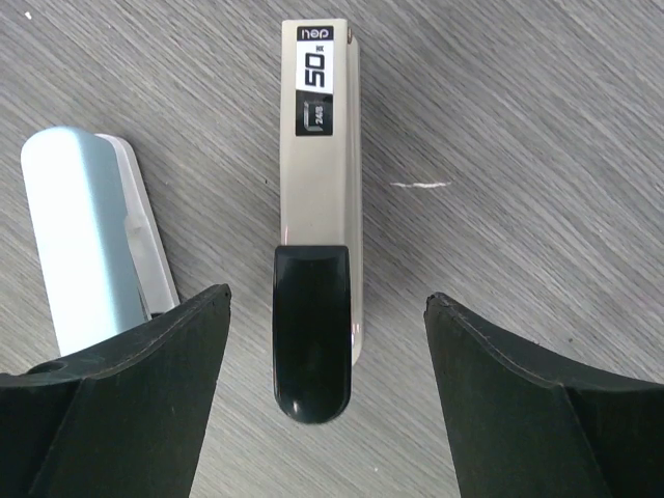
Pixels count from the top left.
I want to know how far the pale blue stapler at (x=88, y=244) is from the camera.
0.150 m
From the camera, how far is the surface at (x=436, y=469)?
0.208 m
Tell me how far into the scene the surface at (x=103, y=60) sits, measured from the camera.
0.181 m
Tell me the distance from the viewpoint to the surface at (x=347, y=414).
0.205 m
